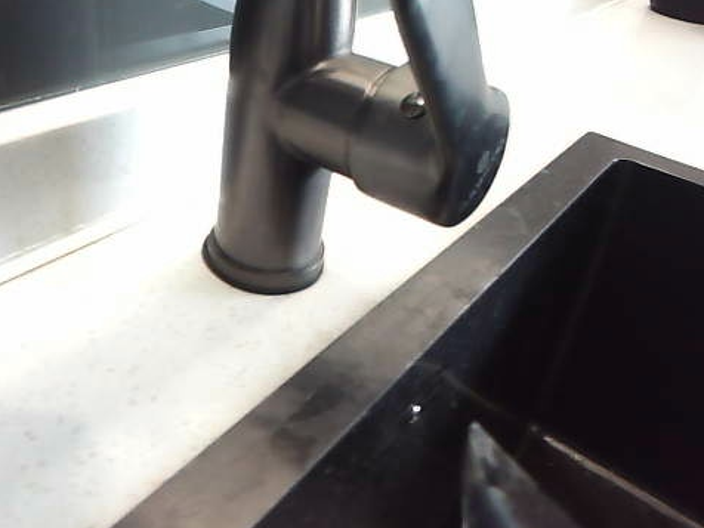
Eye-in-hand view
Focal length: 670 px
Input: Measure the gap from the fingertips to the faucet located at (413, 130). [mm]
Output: 111 millimeters
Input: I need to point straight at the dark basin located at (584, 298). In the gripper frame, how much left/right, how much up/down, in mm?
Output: right: 199 millimeters and down: 179 millimeters
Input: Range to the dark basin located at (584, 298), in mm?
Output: 411 millimeters
